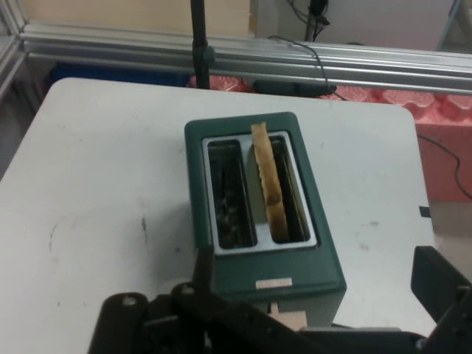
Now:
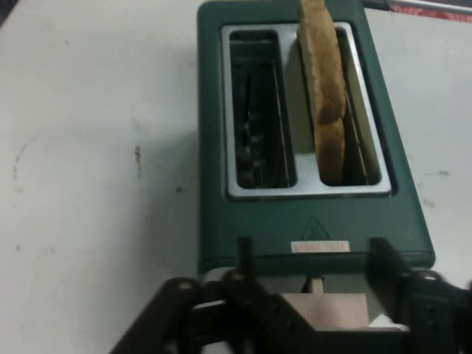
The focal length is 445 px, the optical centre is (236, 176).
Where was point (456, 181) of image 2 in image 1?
[383, 228]
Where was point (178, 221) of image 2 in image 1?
[178, 275]
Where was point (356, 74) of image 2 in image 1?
[292, 168]
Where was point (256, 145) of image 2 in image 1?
[232, 215]
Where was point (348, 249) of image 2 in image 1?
[291, 283]
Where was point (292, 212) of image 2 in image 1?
[255, 262]
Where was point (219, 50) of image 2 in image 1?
[202, 155]
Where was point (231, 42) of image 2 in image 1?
[209, 148]
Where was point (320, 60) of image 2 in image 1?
[264, 168]
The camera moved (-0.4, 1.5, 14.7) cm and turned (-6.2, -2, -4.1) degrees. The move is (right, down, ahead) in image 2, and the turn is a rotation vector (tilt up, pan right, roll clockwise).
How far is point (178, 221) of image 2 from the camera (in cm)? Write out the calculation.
In image 1: (178, 275)
Lens distortion: small
Corrected for the turn = (178, 275) rotated by (6.2, 2, 4.1) degrees = (190, 221)
Shift in x = 190 − 178 = 12 px
Pixels from centre = 190 − 236 = -46 px
Depth = (focal length × move right − pixels from centre × move ahead) / shift = (445 × (-0.4) − (-46) × 14.7) / 12 = (-178 − (-676.2)) / 12 = 498.2 / 12 = 41.5 cm
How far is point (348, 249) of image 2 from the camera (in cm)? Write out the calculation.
In image 1: (291, 283)
Lens distortion: small
Corrected for the turn = (291, 283) rotated by (6.2, 2, 4.1) degrees = (300, 238)
Shift in x = 300 − 348 = -48 px
Pixels from centre = 300 − 236 = 64 px
Depth = (focal length × move right − pixels from centre × move ahead) / shift = (445 × (-0.4) − 64 × 14.7) / (-48) = (-178 − 940.8) / (-48) = -1118.8 / (-48) = 23.3 cm
